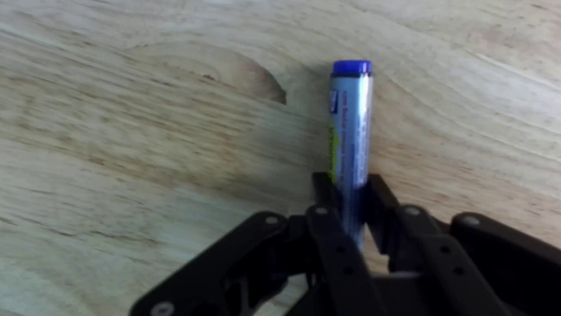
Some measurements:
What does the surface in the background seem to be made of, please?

It seems to be made of light-coloured wood.

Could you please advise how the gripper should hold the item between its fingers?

Gently, by its sides.

Is pixel (165, 30) at less than 4 inches from the camera?

no

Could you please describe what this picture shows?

A black robotic gripper is positioned around a silver marker with a blue end, above a light wood-grain surface.

Quick one: depth of the blue marker seen at (352, 127)?

Looks like 5.8 inches.

